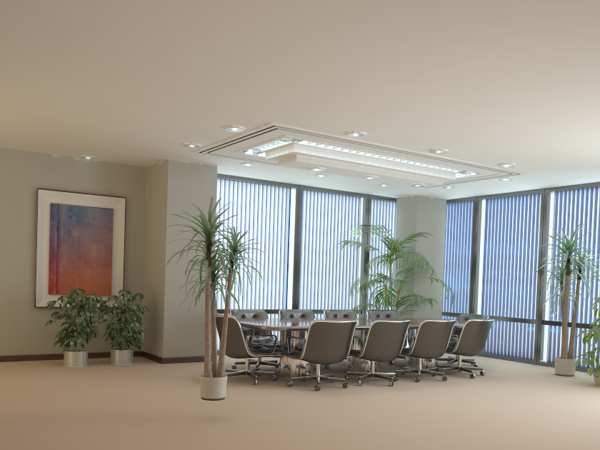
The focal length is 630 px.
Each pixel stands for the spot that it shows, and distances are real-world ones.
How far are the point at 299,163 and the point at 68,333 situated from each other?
3.97 m

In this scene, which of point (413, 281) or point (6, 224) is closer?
point (6, 224)

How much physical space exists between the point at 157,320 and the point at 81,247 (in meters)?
1.58

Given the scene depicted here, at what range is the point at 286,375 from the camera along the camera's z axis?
8.24 m

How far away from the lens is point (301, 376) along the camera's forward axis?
7.66m

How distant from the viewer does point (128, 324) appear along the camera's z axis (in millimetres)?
9218

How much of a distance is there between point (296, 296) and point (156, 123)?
16.2ft

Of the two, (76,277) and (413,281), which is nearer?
(76,277)

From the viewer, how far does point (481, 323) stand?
875 centimetres

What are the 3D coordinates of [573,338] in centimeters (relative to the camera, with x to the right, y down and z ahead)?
(421, 173, 942)

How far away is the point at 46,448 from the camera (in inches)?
181

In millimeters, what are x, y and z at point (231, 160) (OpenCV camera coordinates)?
(-997, -934, 9464)

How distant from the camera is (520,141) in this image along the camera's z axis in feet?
24.5

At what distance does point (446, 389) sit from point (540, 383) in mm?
1642

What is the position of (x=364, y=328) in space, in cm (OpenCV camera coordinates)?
(85, 135, 817)

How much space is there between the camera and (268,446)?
481 centimetres

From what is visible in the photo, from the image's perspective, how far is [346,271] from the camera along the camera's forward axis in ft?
40.2

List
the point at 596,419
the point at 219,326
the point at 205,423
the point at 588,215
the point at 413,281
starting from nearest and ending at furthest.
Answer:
the point at 205,423 → the point at 596,419 → the point at 219,326 → the point at 588,215 → the point at 413,281

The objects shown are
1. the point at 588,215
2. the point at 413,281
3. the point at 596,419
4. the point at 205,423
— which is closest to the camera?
the point at 205,423

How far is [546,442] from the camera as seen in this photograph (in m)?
5.16

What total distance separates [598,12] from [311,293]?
828 cm

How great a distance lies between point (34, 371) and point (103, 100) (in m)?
3.85
